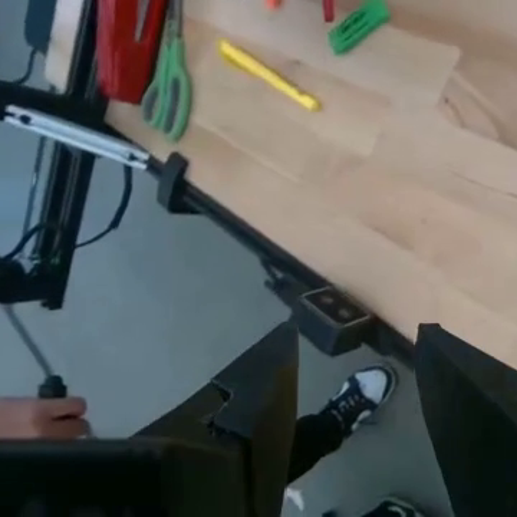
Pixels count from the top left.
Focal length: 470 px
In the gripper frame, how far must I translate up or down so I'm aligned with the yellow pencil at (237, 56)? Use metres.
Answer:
0.083 m up
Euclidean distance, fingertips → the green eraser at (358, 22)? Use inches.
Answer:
about 12.4 in
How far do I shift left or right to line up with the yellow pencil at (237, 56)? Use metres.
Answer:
0.084 m left
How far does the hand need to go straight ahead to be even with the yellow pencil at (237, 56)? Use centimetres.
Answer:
about 37.0 cm
